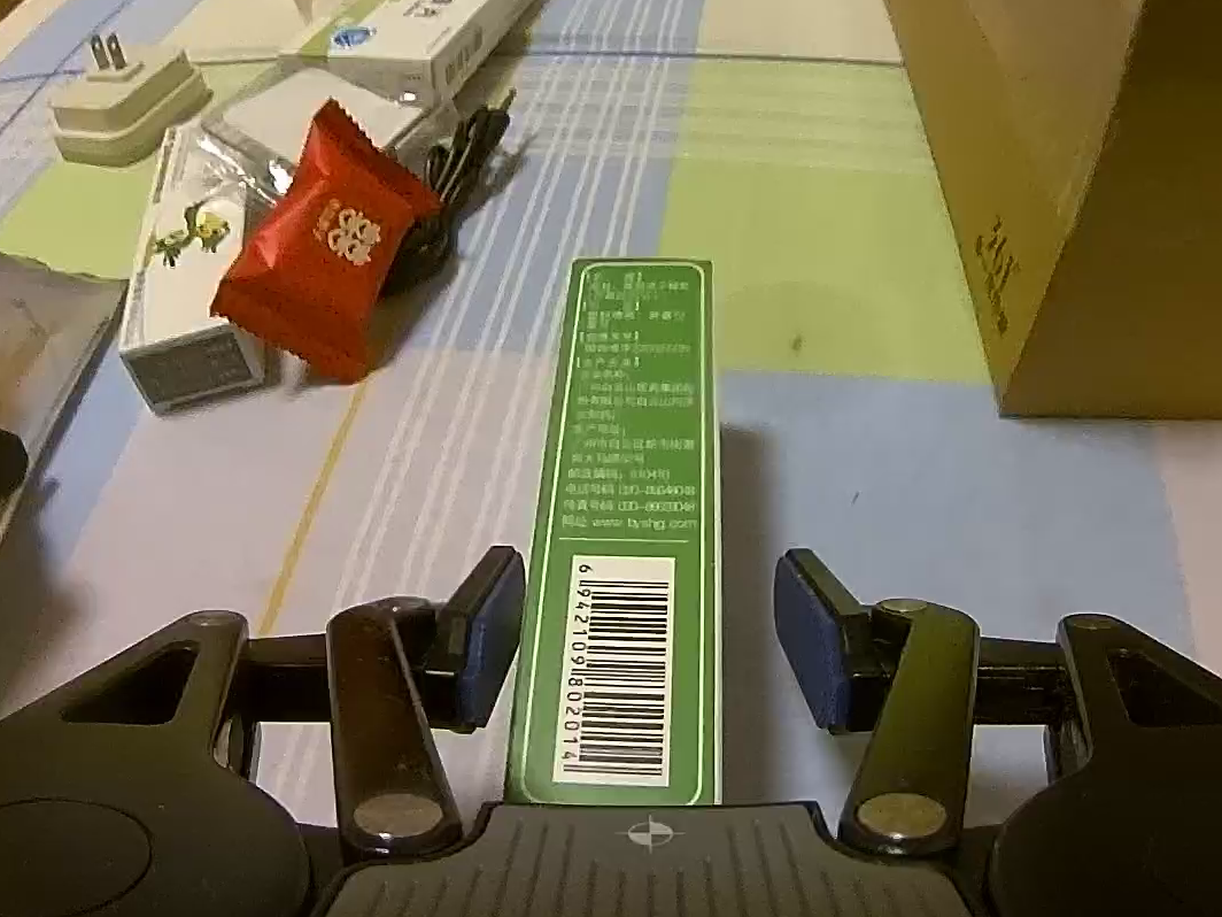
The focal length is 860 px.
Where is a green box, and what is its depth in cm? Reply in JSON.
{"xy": [616, 715], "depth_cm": 9.9}
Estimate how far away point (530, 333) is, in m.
0.248
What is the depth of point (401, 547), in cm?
20.1
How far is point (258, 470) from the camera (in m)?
0.217
